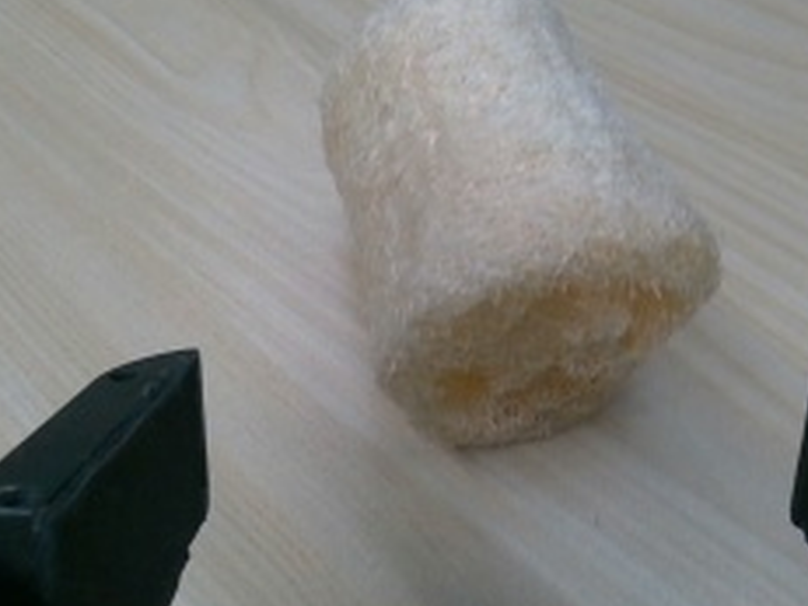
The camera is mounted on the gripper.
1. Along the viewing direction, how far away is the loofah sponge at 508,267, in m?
0.115 m
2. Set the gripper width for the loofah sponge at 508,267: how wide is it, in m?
0.056 m
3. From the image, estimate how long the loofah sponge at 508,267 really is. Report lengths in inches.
3.4 in
